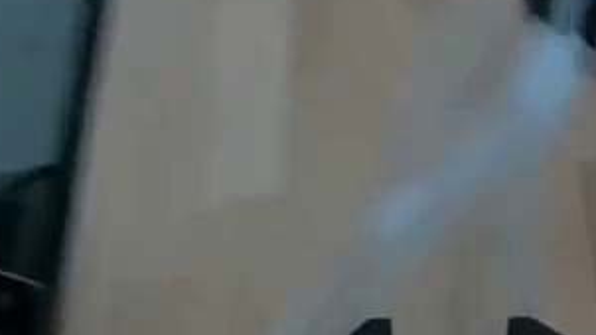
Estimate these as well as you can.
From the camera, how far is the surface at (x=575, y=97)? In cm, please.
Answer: About 25.3 centimetres.
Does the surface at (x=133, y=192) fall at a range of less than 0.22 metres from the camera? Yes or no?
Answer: No.
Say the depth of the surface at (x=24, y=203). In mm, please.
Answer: About 333 millimetres.
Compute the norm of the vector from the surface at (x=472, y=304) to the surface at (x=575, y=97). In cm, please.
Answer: About 9.5 centimetres.
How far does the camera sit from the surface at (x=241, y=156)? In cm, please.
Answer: About 31.0 centimetres.
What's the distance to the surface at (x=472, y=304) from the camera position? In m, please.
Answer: About 0.235 metres.
